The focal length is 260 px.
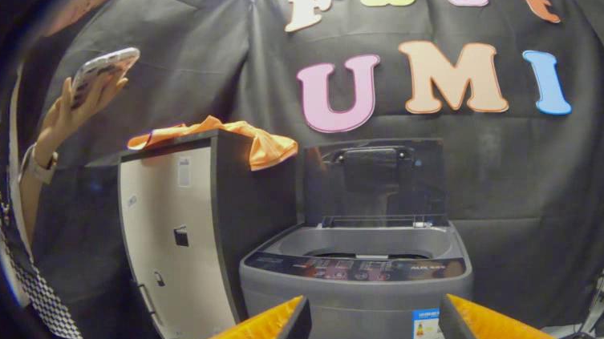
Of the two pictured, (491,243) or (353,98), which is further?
(353,98)

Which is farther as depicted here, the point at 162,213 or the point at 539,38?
the point at 539,38

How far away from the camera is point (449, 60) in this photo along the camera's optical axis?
0.684 m

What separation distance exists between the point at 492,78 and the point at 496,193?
1.417 feet

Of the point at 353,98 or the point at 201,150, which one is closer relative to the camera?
the point at 201,150

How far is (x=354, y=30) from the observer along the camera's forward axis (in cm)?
82.6

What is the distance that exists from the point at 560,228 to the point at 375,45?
0.948 m

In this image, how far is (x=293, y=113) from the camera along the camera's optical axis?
90.9 centimetres

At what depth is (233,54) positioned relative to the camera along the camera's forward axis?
92.9cm

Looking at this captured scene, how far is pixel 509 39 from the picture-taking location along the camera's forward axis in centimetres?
60.0

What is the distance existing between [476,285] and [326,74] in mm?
960

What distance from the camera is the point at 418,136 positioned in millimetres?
721

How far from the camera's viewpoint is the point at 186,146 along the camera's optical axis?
407 millimetres

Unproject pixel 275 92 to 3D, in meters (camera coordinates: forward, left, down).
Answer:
(0.936, 0.111, -0.322)

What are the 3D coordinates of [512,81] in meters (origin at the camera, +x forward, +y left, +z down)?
(0.599, -0.637, -0.359)

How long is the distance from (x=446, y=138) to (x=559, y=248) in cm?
58.2

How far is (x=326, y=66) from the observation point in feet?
2.850

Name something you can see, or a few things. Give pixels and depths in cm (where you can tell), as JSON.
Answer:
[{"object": "small grey top-loading washing machine", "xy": [357, 312]}, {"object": "tall cabinet", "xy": [180, 248], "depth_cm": 40.3}, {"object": "orange garment", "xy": [269, 149]}, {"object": "phone", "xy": [104, 66]}]
